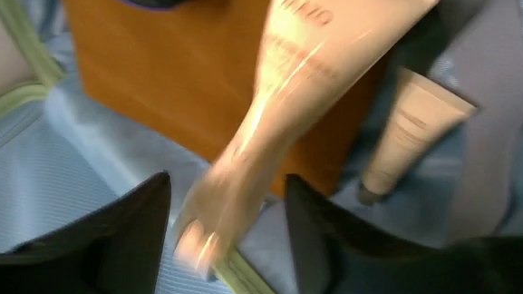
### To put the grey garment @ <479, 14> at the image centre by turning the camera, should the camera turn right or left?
right

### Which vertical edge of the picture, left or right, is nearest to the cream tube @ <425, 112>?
right

